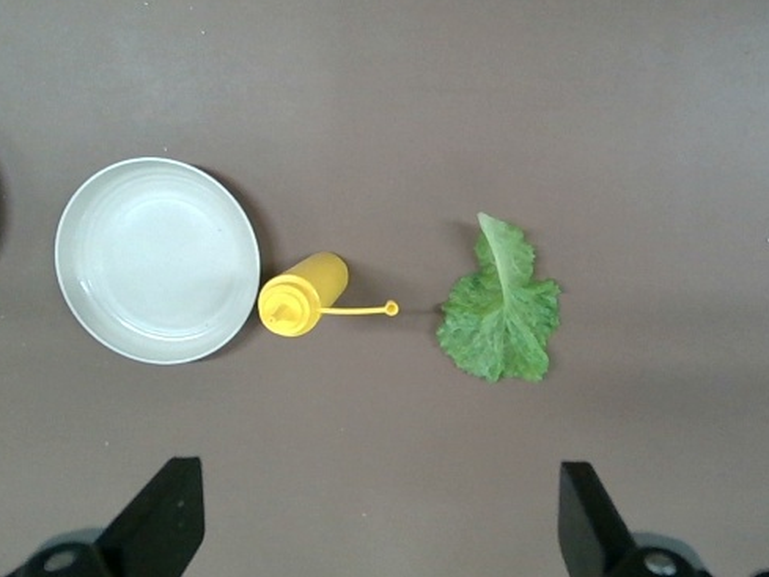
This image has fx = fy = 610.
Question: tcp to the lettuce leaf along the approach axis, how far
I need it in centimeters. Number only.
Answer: 40.9

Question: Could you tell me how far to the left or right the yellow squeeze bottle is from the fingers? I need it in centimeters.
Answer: left 7.7

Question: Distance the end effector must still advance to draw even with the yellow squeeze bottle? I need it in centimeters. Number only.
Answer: 28.4

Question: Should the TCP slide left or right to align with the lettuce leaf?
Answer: right

